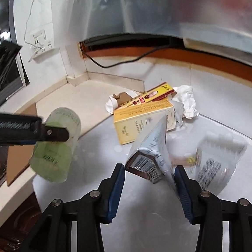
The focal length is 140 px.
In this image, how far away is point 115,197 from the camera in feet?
0.26

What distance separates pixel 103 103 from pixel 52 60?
2.042 feet

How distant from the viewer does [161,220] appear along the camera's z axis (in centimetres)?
12.6

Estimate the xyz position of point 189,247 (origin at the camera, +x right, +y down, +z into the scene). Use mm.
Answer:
(64, 135, 91)

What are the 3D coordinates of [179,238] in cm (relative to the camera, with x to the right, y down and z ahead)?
(5.5, 12.7, 10.3)

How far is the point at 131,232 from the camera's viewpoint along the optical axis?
0.12 m

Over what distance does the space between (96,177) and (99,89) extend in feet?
1.03

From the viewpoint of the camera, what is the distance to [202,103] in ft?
0.87

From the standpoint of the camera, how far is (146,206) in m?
0.14

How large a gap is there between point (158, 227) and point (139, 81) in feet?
1.23

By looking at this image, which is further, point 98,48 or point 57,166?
point 98,48

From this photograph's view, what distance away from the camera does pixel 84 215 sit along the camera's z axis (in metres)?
0.06

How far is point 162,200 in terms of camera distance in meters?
0.15

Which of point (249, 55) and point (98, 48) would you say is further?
point (98, 48)

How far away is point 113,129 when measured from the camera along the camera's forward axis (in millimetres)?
263

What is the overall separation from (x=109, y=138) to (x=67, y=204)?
176mm

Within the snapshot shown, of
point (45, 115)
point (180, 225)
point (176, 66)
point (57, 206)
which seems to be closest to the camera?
point (57, 206)

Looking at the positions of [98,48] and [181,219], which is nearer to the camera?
[181,219]

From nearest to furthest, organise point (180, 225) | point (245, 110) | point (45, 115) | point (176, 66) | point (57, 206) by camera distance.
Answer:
point (57, 206)
point (180, 225)
point (245, 110)
point (176, 66)
point (45, 115)

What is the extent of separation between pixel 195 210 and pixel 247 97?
247mm

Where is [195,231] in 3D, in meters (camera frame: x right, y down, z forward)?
(0.074, 0.121, 0.105)

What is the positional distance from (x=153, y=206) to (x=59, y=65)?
0.88 m

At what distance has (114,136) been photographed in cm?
24.8
